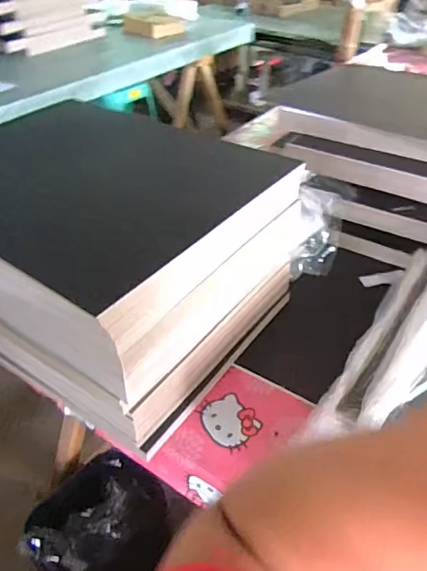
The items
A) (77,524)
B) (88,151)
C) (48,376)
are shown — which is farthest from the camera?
(77,524)

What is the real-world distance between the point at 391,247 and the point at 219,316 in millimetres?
380

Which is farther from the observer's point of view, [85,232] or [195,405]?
[85,232]

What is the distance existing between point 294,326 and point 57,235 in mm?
458

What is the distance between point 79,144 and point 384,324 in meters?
0.583

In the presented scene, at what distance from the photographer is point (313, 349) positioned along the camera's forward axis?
872mm

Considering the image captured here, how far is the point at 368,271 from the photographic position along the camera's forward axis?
0.867 metres

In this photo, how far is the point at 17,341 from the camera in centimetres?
70.9

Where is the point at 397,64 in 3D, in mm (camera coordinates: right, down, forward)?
(708, -845, 1881)

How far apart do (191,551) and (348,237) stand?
717 mm

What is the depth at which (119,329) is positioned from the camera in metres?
0.483

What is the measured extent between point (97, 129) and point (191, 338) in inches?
17.40

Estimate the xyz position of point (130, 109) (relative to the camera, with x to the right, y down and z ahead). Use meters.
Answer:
(-0.432, -0.918, 2.548)

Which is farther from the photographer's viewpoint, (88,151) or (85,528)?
(85,528)

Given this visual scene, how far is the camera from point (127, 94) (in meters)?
2.474

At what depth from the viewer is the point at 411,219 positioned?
0.853 m

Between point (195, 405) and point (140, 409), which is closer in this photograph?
point (140, 409)

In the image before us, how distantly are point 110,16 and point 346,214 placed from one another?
227.0 cm

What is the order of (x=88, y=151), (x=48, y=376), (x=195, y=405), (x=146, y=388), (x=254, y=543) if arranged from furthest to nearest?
(x=88, y=151) → (x=48, y=376) → (x=195, y=405) → (x=146, y=388) → (x=254, y=543)

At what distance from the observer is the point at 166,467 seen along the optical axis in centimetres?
63.6

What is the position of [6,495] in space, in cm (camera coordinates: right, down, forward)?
(-69.2, 69.9, 158.6)

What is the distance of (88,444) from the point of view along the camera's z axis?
125.1 centimetres

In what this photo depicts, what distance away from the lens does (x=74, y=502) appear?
114.8 cm
